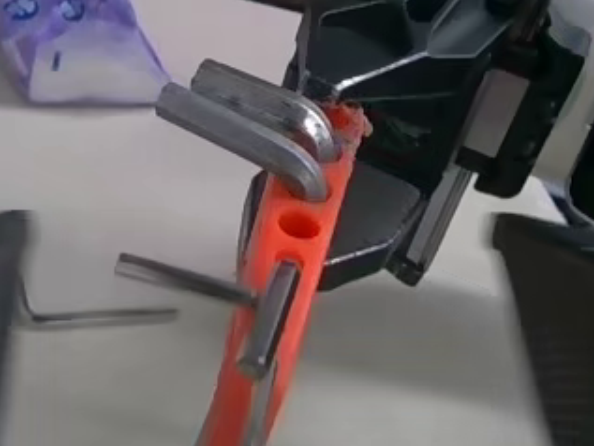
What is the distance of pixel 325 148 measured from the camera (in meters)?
0.104

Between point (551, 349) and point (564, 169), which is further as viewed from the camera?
point (564, 169)

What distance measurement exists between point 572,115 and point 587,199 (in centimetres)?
2.0

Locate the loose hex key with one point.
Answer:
(83, 315)

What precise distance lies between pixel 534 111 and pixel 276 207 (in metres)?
0.092

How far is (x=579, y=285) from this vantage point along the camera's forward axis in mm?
86

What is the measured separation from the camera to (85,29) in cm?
39.2

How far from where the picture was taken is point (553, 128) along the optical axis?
18.2 centimetres

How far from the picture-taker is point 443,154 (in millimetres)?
166

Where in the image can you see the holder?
[276,308]

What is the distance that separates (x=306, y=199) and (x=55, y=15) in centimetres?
34.9

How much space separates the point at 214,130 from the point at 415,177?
80 millimetres

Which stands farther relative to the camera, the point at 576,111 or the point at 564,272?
the point at 576,111

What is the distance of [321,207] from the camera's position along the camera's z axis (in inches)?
4.07

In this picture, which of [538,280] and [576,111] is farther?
[576,111]

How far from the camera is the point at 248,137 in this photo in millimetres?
100

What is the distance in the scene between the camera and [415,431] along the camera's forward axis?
0.996 feet

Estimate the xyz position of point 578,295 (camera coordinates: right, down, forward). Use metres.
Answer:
(0.031, 0.008, 0.086)

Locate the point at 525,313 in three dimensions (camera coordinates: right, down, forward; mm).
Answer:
(29, 11, 99)
